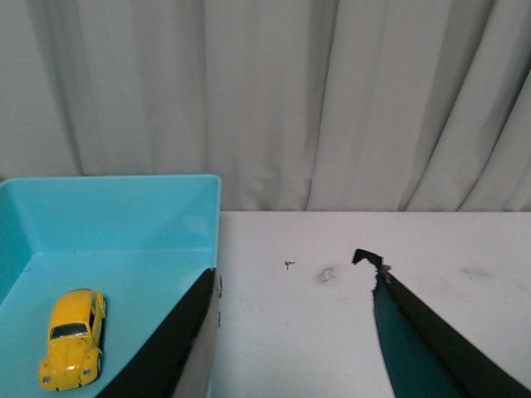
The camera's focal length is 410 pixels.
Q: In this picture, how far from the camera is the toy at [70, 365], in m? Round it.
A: 0.33 m
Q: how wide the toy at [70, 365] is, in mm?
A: 44 mm
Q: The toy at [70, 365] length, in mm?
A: 86 mm
